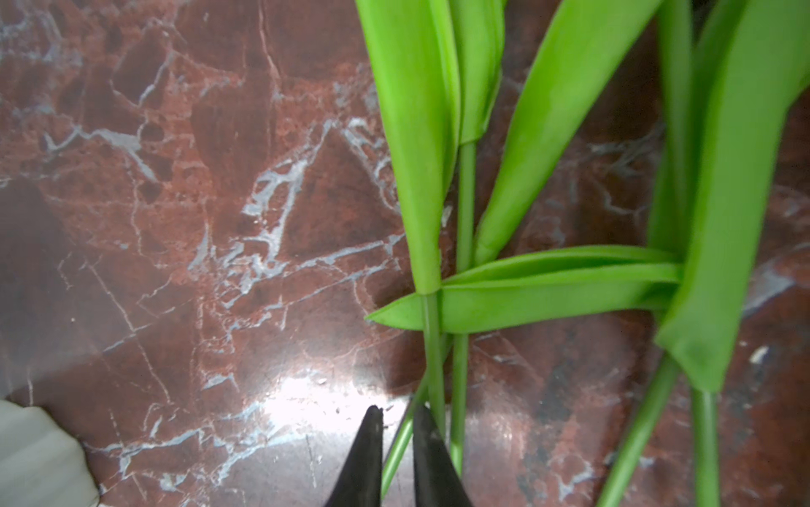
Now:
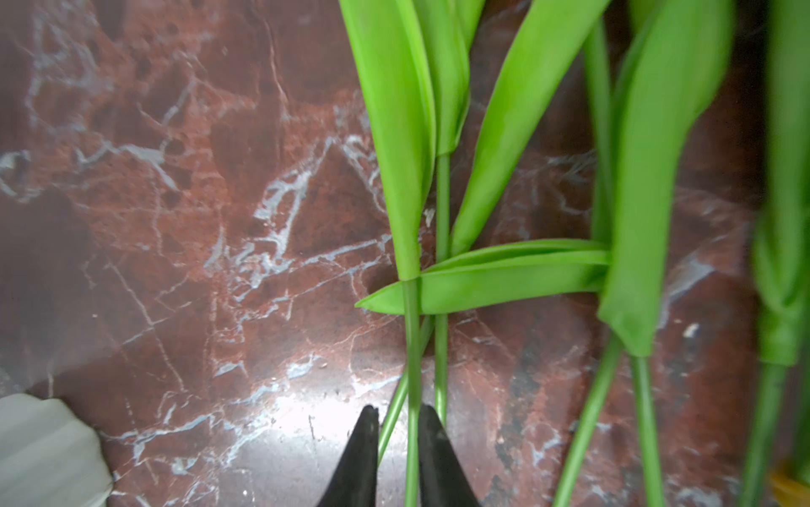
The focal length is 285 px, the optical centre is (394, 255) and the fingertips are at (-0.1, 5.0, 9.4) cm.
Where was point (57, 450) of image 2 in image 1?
[39, 463]
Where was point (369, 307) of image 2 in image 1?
[380, 321]
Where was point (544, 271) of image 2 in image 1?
[594, 287]
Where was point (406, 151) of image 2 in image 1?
[425, 139]
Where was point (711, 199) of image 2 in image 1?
[796, 197]
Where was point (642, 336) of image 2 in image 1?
[712, 368]
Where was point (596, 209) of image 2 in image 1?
[654, 210]
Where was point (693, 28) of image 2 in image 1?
out of view
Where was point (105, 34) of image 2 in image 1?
[70, 0]
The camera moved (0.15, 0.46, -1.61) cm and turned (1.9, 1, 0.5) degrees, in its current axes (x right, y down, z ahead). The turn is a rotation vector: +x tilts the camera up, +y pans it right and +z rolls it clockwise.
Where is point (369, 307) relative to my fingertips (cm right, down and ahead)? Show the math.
Same point in image 1: (380, 321)
Lens distortion: small
Corrected for the turn = (380, 321) rotated by (-1.9, -1, -0.5) degrees = (375, 331)
Disparity in y = 331 - 307 = 24 px
Pixels from centre = 331 - 255 = 76 px
Depth = (focal length × move down - pixels from centre × move ahead) / disparity = (285 × 0.46 - 76 × (-1.61)) / 24 = (131.1 - (-122.36)) / 24 = 253.46 / 24 = 10.6 cm
Right of the camera = (x - centre x) × depth / focal length = (369 - 394) × 10.6 / 285 = -0.9 cm
Down from the camera = (y - centre y) × depth / focal length = (307 - 255) × 10.6 / 285 = 1.9 cm
From the fingertips = (right, down, depth) - fingertips = (-0.9, 1.9, 10.6) - (-0.1, 5.0, 9.4) = (-0.8, -3.1, 1.2) cm
If I closed now, would that point be between the fingertips? no
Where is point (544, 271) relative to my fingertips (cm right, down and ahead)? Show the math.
Same point in image 1: (594, 287)
Lens distortion: small
Corrected for the turn = (594, 287) rotated by (-1.9, -1, -0.5) degrees = (588, 294)
Disparity in x = 588 - 544 = 44 px
Pixels from centre = 588 - 394 = 194 px
Depth = (focal length × move right - pixels from centre × move ahead) / disparity = (285 × 0.15 - 194 × (-1.61)) / 44 = (42.75 - (-312.34)) / 44 = 355.09 / 44 = 8.1 cm
Right of the camera = (x - centre x) × depth / focal length = (544 - 394) × 8.1 / 285 = 4.3 cm
Down from the camera = (y - centre y) × depth / focal length = (271 - 255) × 8.1 / 285 = 0.5 cm
From the fingertips = (right, down, depth) - fingertips = (4.3, 0.5, 8.1) - (-0.1, 5.0, 9.4) = (4.4, -4.5, -1.3) cm
If I closed now, would that point be between the fingertips? no
